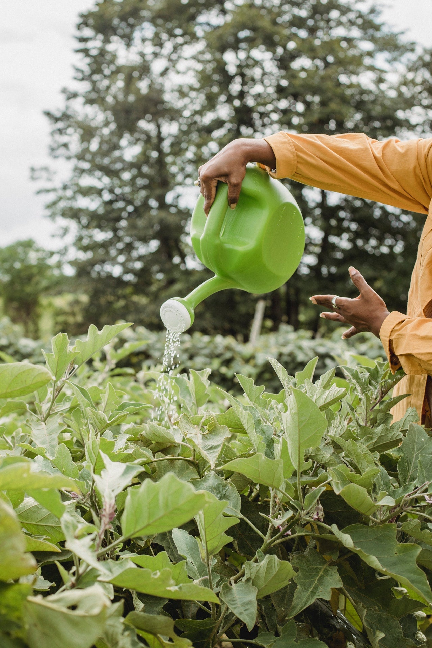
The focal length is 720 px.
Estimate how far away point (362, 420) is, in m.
1.206
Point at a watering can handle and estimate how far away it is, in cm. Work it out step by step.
Position in the image: (214, 225)
Edges: (207, 267), (223, 183)
Size in pixels = √((223 - 207)² + (267 - 183)²) = 86 px
Real size ≈ 17.5 cm
Distance = focal length × real size / size in pixels = 720 × 17.5 / 86 = 146.5 cm
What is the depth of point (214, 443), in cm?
108.2
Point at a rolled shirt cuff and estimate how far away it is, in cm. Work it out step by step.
Position in the image: (387, 337)
Edges: (392, 311), (392, 372)
Size in pixels = 372 - 311 = 61 px
Real size ≈ 11.7 cm
Distance = focal length × real size / size in pixels = 720 × 11.7 / 61 = 138.1 cm
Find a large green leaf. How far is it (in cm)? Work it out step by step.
Position in the image: (159, 584)
Edges: (101, 575), (216, 596)
Size in pixels = √((216 - 101)² + (596 - 575)²) = 117 px
Real size ≈ 13.7 cm
Distance = focal length × real size / size in pixels = 720 × 13.7 / 117 = 84.3 cm
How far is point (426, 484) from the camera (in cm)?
99.2
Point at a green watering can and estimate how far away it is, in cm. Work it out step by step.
Position in the image: (242, 243)
Edges: (168, 329), (288, 190)
Size in pixels = √((288 - 168)² + (329 - 190)²) = 184 px
Real size ≈ 37.9 cm
Distance = focal length × real size / size in pixels = 720 × 37.9 / 184 = 148.3 cm
